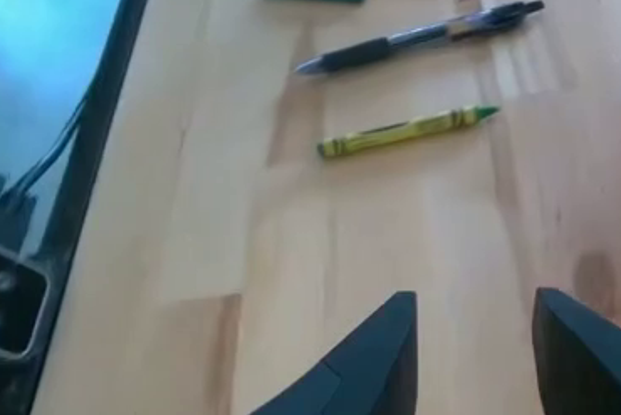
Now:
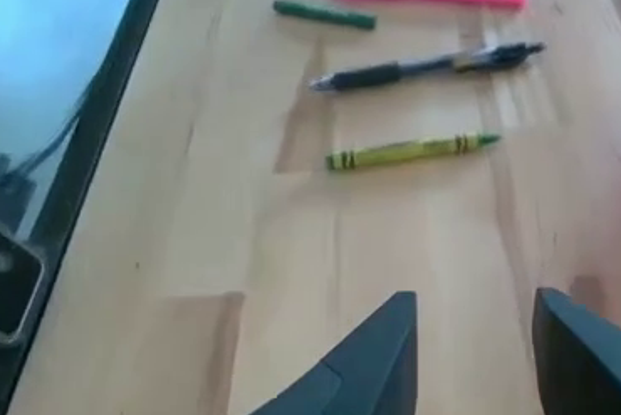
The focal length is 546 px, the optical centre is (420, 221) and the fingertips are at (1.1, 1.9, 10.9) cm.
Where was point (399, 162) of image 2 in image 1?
[393, 145]
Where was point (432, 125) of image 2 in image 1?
[426, 101]
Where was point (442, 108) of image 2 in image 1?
[436, 82]
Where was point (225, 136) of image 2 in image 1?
[217, 132]
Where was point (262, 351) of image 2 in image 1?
[261, 352]
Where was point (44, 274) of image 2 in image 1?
[51, 290]
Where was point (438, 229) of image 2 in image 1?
[436, 214]
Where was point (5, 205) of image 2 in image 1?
[6, 225]
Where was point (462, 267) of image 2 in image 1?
[461, 254]
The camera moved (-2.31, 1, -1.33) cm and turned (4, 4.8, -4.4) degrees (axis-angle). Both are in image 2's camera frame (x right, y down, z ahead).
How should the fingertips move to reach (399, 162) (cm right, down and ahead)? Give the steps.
In image 1: (393, 145)
Lens distortion: small
With the camera's turn undone = (393, 145) rotated by (-4, -4.8, 4.4) degrees = (352, 180)
Parallax in x = 352 - 399 = -47 px
Pixels from centre = 352 - 420 = -68 px
Depth = (focal length × move right - pixels from centre × move ahead) / parallax = (546 × (-2.31) - (-68) × (-1.33)) / (-47) = (-1261.26 - 90.44) / (-47) = -1351.7 / (-47) = 28.8 cm
Right of the camera = (x - centre x) × depth / focal length = (399 - 420) × 28.8 / 546 = -1.1 cm
Down from the camera = (y - centre y) × depth / focal length = (162 - 221) × 28.8 / 546 = -3.1 cm
Offset = (right, down, depth) - fingertips = (-1.1, -3.1, 28.8) - (1.1, 1.9, 10.9) = (-2.2, -5.0, 17.9) cm
If I closed now, would that point be between the fingertips? no
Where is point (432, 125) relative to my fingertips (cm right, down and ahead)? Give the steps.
In image 1: (426, 101)
Lens distortion: small
With the camera's turn undone = (426, 101) rotated by (-4, -4.8, 4.4) degrees = (388, 139)
Parallax in x = 388 - 432 = -44 px
Pixels from centre = 388 - 420 = -32 px
Depth = (focal length × move right - pixels from centre × move ahead) / parallax = (546 × (-2.31) - (-32) × (-1.33)) / (-44) = (-1261.26 - 42.56) / (-44) = -1303.82 / (-44) = 29.6 cm
Right of the camera = (x - centre x) × depth / focal length = (432 - 420) × 29.6 / 546 = 0.7 cm
Down from the camera = (y - centre y) × depth / focal length = (125 - 221) × 29.6 / 546 = -5.2 cm
Offset = (right, down, depth) - fingertips = (0.7, -5.2, 29.6) - (1.1, 1.9, 10.9) = (-0.4, -7.1, 18.7) cm
If I closed now, would that point be between the fingertips? no
